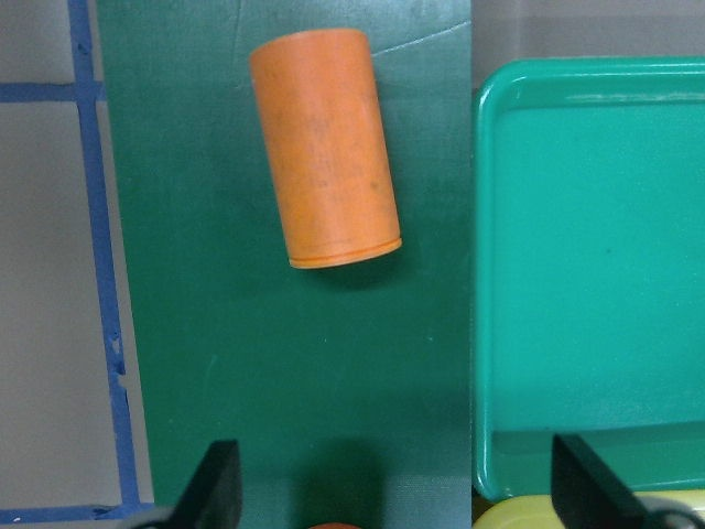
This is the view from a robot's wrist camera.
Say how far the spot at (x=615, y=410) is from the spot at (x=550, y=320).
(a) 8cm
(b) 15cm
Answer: (a) 8cm
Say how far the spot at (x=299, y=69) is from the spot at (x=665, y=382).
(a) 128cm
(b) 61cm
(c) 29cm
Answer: (c) 29cm
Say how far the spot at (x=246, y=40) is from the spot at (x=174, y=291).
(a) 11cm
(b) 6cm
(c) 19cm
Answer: (a) 11cm
